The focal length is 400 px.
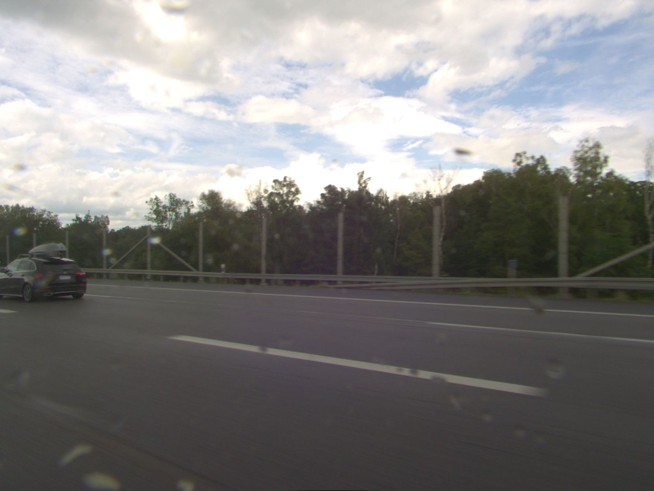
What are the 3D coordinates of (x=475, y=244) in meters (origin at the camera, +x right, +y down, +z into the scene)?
(18.65, -0.13, 50.08)

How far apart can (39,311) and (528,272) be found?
4697 centimetres

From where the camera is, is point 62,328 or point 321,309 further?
point 321,309

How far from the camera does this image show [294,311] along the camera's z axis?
10824 mm

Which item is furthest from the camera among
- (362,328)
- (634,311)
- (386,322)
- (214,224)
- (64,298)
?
(214,224)

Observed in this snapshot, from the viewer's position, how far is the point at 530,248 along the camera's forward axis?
1880 inches

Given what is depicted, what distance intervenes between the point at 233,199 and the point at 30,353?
192 feet

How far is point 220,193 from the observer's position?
59.3 metres

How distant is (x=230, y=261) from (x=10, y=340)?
50347 millimetres

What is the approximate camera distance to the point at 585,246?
45.0 metres

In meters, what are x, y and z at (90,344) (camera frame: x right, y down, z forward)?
(-3.97, 1.60, 6.76)

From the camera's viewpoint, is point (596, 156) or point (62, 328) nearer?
point (62, 328)

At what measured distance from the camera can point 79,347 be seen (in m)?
6.57

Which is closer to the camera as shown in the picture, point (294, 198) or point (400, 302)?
point (400, 302)

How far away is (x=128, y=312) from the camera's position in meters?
10.7

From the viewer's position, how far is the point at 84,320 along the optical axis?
9.43 meters

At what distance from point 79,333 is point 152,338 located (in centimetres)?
177

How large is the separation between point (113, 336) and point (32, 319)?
3.61 meters

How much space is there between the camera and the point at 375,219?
64.8 metres

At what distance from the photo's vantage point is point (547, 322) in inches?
348

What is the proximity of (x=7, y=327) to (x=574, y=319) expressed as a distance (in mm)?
12739

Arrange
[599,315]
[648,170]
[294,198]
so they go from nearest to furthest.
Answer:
[599,315] < [648,170] < [294,198]

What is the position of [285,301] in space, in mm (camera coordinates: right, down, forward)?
(-1390, 1794, 13327)
